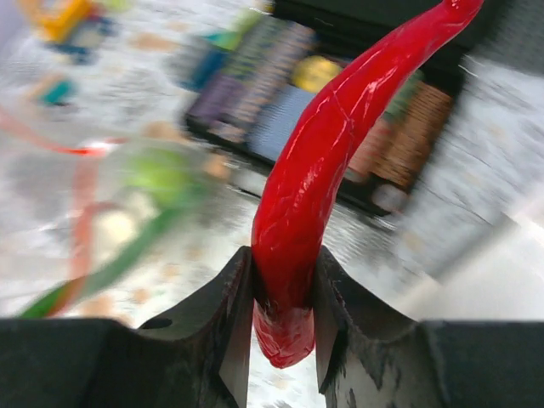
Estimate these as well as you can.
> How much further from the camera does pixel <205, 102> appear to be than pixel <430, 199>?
Pixel <205, 102> is 6.3 cm farther back.
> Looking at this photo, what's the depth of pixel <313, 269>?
Close to 12.1 cm.
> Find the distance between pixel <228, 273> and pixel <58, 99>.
Somewhere around 58.9 cm.
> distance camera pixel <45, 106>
It's about 57.6 cm away.
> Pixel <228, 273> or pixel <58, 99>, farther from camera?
It's pixel <58, 99>.
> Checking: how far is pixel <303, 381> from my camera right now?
Estimated at 35.0 cm.
